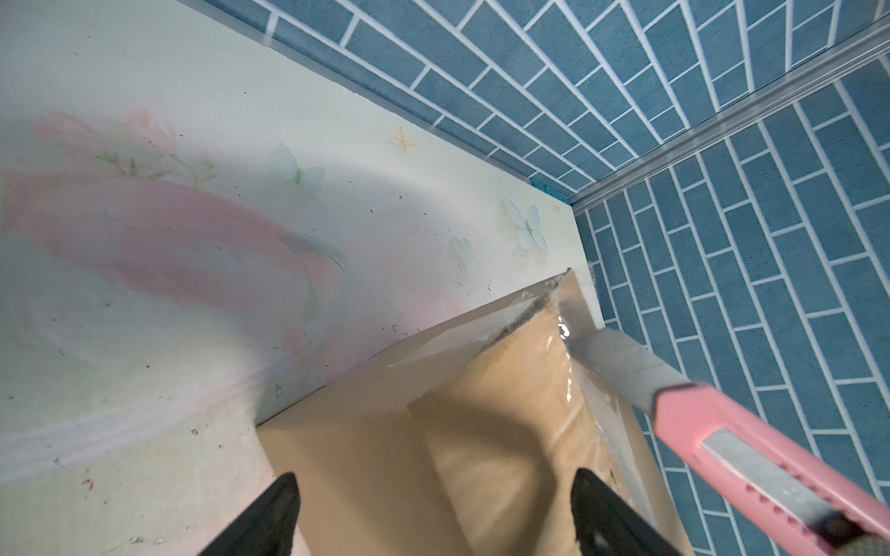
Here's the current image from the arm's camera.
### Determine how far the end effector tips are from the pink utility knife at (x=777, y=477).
0.109 m

